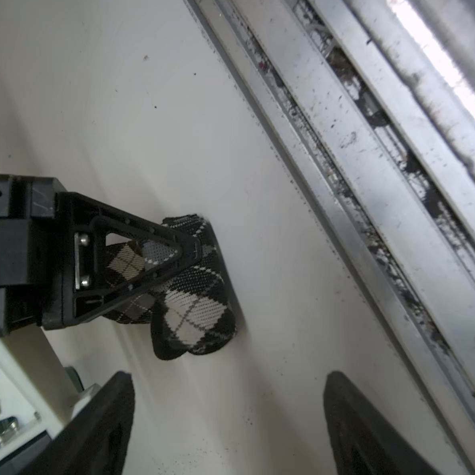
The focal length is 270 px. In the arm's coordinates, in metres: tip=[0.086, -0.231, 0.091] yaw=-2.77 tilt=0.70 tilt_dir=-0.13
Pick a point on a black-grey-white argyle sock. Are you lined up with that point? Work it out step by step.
Black-grey-white argyle sock: pixel (195, 311)
Going straight down, the gripper lands at: (311, 307)
Error right in the picture: about -0.058 m
Error up in the picture: about -0.003 m
Picture right, in the arm's axes = (cos(yaw), sin(yaw)) = (cos(-2.77), sin(-2.77)) = (-0.932, -0.363)
Picture up, in the arm's axes = (-sin(yaw), cos(yaw)) = (0.363, -0.932)
Move = error right * picture right + error up * picture up = -0.058 * (-0.932, -0.363) + (-0.003) * (0.363, -0.932) = (0.053, 0.024) m
New position = tip + move = (0.086, -0.231) + (0.053, 0.024) = (0.139, -0.207) m
Length of the move = sqrt(0.053^2 + 0.024^2) = 0.058 m
Lined up (within 0.02 m)? 0.058 >= 0.02, so no
